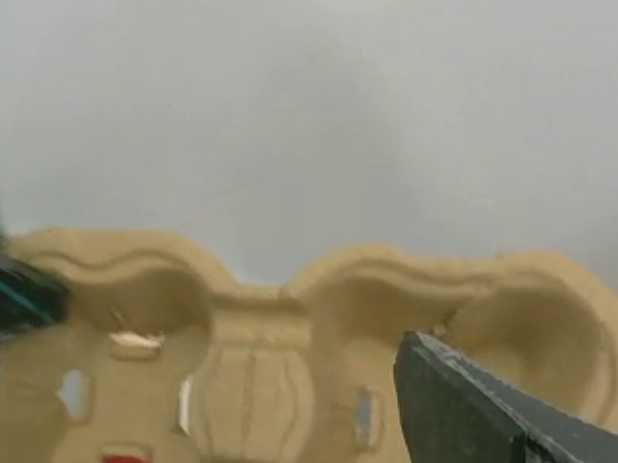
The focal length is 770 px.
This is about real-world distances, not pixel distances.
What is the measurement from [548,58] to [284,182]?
28.9cm

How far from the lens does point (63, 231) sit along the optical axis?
0.248 meters

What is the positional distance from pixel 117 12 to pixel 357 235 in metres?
0.344

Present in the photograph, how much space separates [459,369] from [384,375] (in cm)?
12.8

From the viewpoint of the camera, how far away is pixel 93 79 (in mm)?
816

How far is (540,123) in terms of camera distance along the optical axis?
72.0 centimetres

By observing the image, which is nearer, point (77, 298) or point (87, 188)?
point (77, 298)

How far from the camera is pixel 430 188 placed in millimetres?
791

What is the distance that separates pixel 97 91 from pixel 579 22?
0.481 metres

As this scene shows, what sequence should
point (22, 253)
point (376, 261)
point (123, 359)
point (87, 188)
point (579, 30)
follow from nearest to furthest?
point (376, 261) < point (22, 253) < point (123, 359) < point (579, 30) < point (87, 188)

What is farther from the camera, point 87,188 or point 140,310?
point 87,188

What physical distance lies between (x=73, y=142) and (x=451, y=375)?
82.5cm

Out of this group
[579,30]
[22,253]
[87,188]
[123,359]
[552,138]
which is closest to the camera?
[22,253]

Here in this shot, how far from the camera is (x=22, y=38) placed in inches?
31.84

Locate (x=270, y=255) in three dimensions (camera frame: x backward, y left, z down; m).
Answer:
(-0.902, 0.046, 0.028)

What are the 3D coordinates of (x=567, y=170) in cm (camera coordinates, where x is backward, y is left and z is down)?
(-74.1, -23.4, -5.6)

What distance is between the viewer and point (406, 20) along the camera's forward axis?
0.694 m

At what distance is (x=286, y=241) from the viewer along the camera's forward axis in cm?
88.2

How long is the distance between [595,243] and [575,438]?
2.379 ft

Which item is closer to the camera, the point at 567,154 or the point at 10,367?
the point at 10,367

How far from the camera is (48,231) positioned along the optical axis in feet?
0.818

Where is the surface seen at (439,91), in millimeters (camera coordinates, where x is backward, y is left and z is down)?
(-726, -117, -128)

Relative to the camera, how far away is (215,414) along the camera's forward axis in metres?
0.216
